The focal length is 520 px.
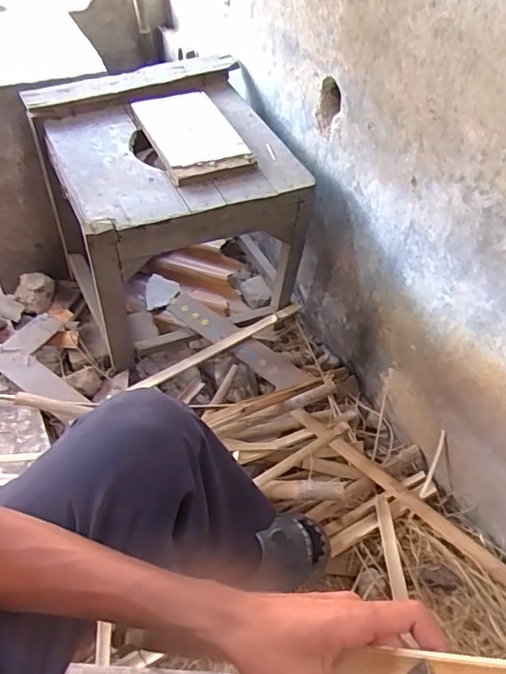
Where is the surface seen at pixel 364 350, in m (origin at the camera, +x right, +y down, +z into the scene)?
(0.242, 0.030, 1.130)

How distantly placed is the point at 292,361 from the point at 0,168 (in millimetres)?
749

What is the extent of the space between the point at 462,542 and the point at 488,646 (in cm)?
16.8

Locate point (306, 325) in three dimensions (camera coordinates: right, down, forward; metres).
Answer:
(0.134, -0.029, 1.294)

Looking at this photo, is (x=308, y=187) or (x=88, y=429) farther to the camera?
(x=308, y=187)

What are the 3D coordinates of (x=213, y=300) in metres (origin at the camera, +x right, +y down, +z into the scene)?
(-0.102, -0.093, 1.330)

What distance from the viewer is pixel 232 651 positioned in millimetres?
359

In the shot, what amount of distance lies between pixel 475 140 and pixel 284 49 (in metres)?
0.489

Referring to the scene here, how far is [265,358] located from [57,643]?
768mm

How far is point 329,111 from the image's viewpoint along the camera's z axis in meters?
0.955

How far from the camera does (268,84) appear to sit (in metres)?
1.083

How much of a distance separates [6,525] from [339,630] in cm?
26.9

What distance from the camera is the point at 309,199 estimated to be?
37.99 inches

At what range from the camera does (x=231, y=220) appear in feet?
3.039

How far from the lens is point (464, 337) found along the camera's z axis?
32.67 inches

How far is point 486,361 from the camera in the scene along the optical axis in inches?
31.65

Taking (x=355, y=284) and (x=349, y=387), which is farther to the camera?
(x=349, y=387)

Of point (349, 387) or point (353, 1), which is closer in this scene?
point (353, 1)

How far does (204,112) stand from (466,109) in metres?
0.541

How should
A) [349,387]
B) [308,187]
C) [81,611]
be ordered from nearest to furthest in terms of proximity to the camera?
1. [81,611]
2. [308,187]
3. [349,387]

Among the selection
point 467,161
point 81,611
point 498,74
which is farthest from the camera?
point 467,161

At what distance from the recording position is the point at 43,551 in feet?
1.329

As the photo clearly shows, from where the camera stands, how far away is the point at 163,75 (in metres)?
1.099
